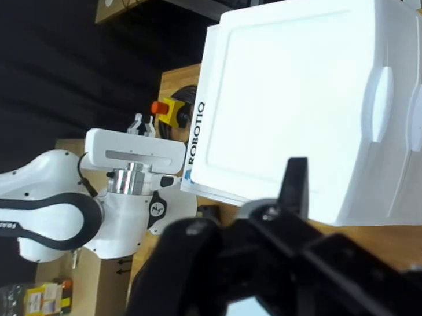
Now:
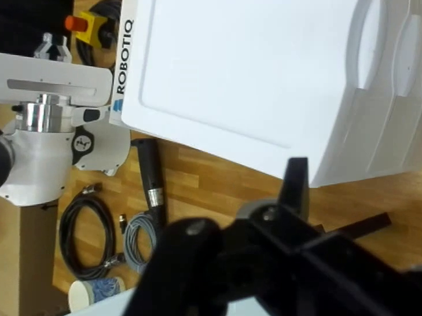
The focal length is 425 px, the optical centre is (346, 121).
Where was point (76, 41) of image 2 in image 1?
[158, 122]
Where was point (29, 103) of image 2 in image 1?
[120, 170]
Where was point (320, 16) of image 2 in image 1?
[343, 87]
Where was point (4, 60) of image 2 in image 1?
[105, 135]
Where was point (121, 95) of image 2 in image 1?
[191, 165]
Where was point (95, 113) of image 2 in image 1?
[170, 179]
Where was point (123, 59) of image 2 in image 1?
[195, 135]
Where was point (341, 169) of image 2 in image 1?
[363, 212]
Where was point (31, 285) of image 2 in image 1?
out of view
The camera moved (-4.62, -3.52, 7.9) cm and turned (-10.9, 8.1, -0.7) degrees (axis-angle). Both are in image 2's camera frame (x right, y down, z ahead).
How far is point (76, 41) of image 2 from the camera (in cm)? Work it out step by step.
In image 1: (158, 122)
Lens distortion: small
Corrected for the turn = (158, 122) rotated by (10.9, -8.1, 0.7) degrees = (77, 34)
Disparity in y = 34 - 41 = -7 px, too small to triangulate
Depth by eye ≈ 121.2 cm
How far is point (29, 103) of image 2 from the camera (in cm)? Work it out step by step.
In image 1: (120, 170)
Lens distortion: small
Corrected for the turn = (120, 170) rotated by (10.9, -8.1, 0.7) degrees = (37, 86)
Disparity in y = 86 - 103 = -17 px
Pixels from centre = 86 - 121 = -35 px
Depth = (focal length × move down - pixels from centre × move ahead) / disparity = (425 × (-3.52) - (-35) × 7.9) / (-17) = (-1496 - (-276.5)) / (-17) = -1219.5 / (-17) = 71.7 cm
